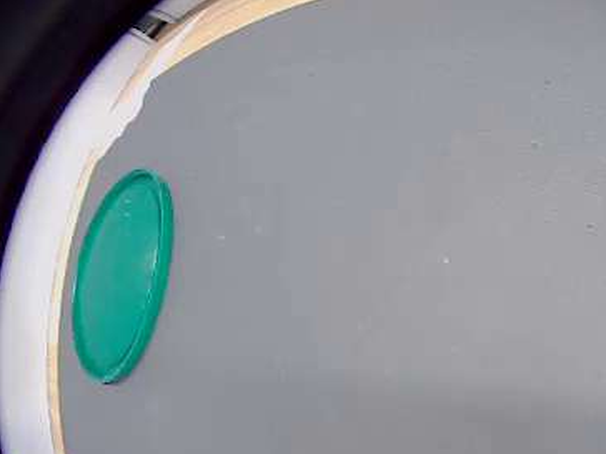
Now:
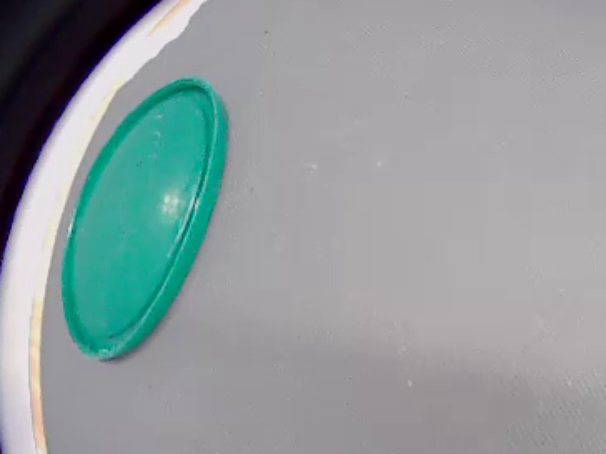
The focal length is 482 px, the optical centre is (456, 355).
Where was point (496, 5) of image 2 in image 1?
[347, 69]
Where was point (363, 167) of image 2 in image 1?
[251, 232]
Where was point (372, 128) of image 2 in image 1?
[256, 202]
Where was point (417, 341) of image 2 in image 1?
[287, 351]
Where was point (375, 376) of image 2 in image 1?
[265, 378]
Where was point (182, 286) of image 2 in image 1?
[153, 328]
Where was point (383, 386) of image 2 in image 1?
[270, 385]
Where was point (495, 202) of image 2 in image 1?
[330, 244]
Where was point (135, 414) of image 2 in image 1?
[130, 423]
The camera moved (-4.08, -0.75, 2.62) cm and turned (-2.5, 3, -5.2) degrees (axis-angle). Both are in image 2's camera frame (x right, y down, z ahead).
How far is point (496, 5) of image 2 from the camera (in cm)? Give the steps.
In image 1: (347, 69)
Lens distortion: too large to triangulate
Depth by eye ≈ 8.0 cm
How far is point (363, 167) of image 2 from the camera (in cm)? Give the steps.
In image 1: (251, 232)
Lens distortion: too large to triangulate
Depth by eye ≈ 8.4 cm
